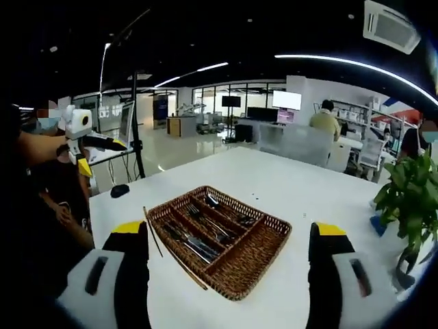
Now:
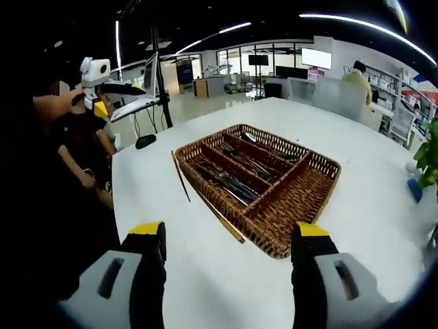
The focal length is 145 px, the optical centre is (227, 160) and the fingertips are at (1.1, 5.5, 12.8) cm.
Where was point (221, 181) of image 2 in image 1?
[187, 241]
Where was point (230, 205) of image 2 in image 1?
[194, 264]
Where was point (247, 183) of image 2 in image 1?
[208, 244]
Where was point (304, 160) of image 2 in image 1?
[257, 224]
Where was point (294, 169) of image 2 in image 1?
[247, 234]
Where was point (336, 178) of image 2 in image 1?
[287, 235]
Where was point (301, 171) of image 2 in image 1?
[256, 232]
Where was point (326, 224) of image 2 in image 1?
[275, 274]
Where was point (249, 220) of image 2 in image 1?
[208, 275]
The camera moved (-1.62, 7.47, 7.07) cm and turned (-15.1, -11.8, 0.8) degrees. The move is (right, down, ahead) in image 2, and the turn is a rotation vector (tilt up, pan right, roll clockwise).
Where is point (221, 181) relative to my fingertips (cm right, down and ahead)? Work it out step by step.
Same point in image 1: (187, 241)
Lens distortion: too large to triangulate
Depth ≈ 32.8 cm
Right of the camera = (x − centre x) × depth ÷ focal length = (221 − 227) × 32.8 ÷ 145 = -1.4 cm
Down from the camera = (y − centre y) × depth ÷ focal length = (181 − 160) × 32.8 ÷ 145 = 4.8 cm
Offset = (right, down, depth) − fingertips = (-1.4, 4.8, 32.8) − (1.1, 5.5, 12.8) = (-2.5, -0.7, 20.0) cm
If I closed now, would that point be between the fingertips? no
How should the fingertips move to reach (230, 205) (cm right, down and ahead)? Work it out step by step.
Same point in image 1: (194, 264)
Lens distortion: too large to triangulate
Depth ≈ 21.9 cm
Right of the camera ≈ 0.5 cm
Down from the camera ≈ 7.2 cm
Offset = (right, down, depth) − fingertips = (0.5, 7.2, 21.9) − (1.1, 5.5, 12.8) = (-0.6, 1.7, 9.1) cm
If I closed now, would that point be between the fingertips? no
